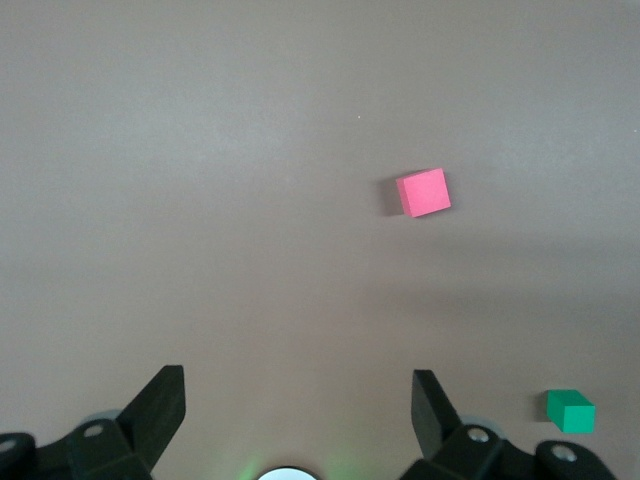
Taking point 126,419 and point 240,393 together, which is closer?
point 126,419

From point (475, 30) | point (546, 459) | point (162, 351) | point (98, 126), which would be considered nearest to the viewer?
point (546, 459)

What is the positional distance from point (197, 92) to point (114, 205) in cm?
23.4

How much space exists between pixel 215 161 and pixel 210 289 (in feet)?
0.710

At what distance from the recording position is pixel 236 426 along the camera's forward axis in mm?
709

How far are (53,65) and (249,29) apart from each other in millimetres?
319

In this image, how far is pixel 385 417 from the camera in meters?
0.698

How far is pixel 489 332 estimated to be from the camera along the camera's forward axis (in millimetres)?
666

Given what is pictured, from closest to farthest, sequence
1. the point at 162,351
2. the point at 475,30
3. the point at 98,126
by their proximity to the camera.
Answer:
the point at 475,30, the point at 98,126, the point at 162,351

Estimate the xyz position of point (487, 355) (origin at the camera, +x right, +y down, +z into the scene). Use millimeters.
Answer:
(287, 194, 673)

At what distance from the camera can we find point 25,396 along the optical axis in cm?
70.9

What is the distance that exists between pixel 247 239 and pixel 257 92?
9.29 inches

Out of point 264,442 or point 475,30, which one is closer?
point 475,30

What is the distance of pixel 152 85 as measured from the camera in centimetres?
61.2

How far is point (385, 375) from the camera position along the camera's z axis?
2.245 feet

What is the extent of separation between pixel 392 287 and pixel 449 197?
17.6 centimetres

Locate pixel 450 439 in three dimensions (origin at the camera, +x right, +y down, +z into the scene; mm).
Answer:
(36, 55, 107)

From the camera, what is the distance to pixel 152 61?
1.988 feet

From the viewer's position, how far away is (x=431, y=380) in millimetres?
147

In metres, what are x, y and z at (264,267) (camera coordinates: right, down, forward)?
(-0.099, 0.039, 0.657)

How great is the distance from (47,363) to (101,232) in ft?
0.887

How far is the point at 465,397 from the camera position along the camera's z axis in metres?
0.687
